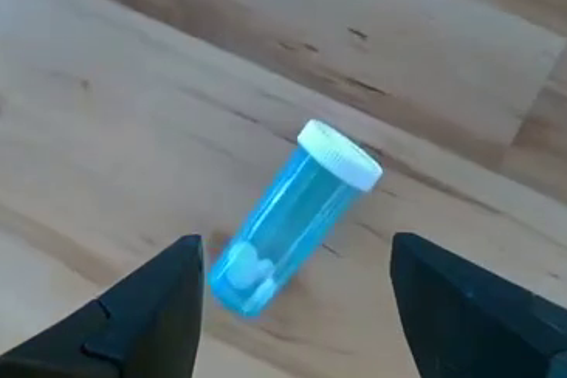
Planning a pinch grasp on the white-capped blue bottle at pixel column 329, row 174: how wide is it (centimetres)? No need to be exact. approx. 2 cm
So how long's the white-capped blue bottle at pixel column 329, row 174 (centimetres)? No need to be exact. approx. 7 cm
How far off is the white-capped blue bottle at pixel column 329, row 174 from whoever took this picture (centimetres)? No need to be exact. approx. 15 cm
